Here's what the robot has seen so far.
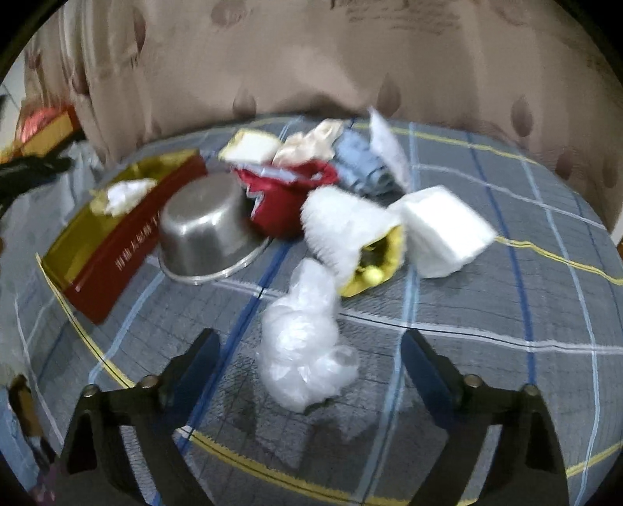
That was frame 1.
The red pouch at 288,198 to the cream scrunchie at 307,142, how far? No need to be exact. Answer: 4 inches.
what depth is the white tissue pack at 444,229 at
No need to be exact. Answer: 5 inches.
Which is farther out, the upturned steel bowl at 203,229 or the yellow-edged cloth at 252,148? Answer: The yellow-edged cloth.
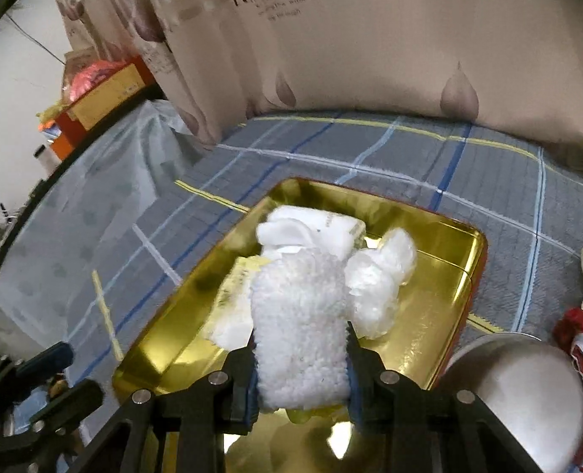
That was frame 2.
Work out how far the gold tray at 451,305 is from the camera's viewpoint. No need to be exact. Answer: 6 inches.
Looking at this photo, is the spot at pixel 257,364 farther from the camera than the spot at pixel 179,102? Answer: Nope.
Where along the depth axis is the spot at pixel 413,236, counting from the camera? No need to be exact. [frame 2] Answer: 7 inches.
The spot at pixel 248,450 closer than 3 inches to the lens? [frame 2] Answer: Nope.
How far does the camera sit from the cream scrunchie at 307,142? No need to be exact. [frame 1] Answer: 9 inches.
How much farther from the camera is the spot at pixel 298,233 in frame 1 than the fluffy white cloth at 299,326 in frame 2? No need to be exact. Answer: 4 inches.
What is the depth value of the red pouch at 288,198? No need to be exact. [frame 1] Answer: 7 inches.
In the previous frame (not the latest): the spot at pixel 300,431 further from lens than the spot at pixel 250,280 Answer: Nope.
